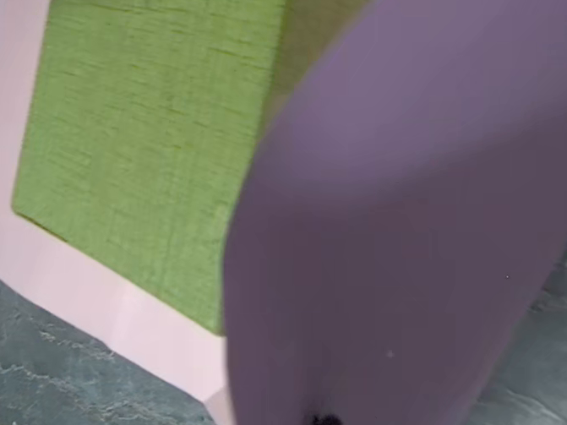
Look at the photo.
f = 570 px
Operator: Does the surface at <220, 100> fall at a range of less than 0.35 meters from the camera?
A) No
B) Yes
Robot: B
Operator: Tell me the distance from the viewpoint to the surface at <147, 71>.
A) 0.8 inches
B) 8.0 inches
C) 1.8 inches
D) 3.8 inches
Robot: B
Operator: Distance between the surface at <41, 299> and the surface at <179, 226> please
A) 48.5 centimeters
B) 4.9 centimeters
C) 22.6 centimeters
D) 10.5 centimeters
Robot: C
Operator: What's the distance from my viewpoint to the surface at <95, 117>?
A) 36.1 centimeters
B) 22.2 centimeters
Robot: B
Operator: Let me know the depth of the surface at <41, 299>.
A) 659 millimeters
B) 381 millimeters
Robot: B
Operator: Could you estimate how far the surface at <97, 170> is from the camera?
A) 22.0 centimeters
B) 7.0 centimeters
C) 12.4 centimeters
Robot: A
